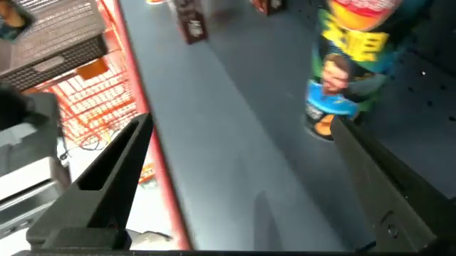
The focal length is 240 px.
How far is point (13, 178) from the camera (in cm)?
38.3
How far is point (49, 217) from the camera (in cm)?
6.7
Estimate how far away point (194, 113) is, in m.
0.340
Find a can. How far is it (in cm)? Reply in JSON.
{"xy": [366, 25], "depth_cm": 16.2}
